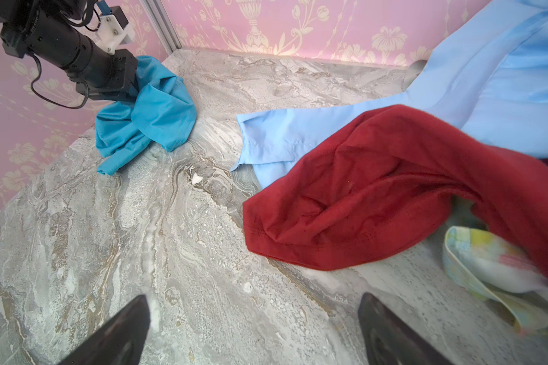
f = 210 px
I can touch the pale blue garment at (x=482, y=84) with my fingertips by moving 22 cm to the right, 8 cm up and 16 cm forward.
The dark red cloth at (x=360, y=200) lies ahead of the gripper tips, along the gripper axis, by 11 cm.
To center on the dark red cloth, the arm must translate right.
